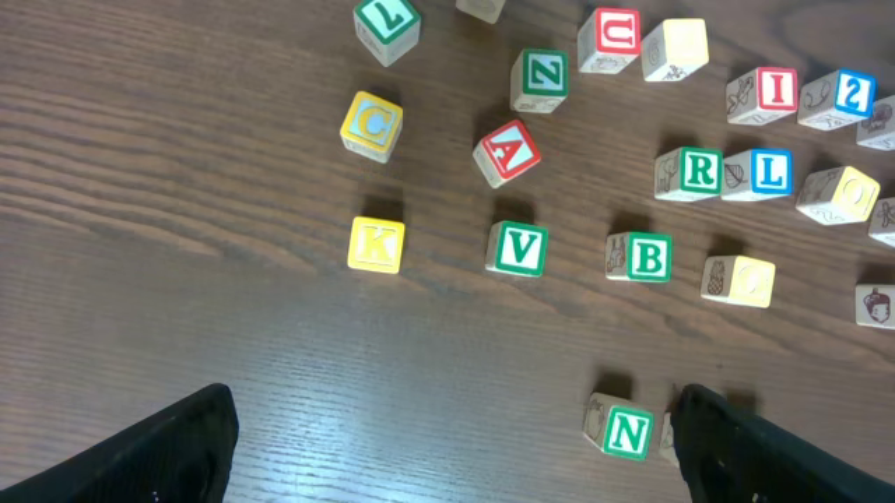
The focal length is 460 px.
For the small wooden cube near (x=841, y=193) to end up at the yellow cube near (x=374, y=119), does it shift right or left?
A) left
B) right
A) left

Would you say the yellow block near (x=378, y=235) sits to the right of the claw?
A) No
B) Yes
A) No

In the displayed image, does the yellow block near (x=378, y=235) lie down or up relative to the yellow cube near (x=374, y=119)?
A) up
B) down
B) down

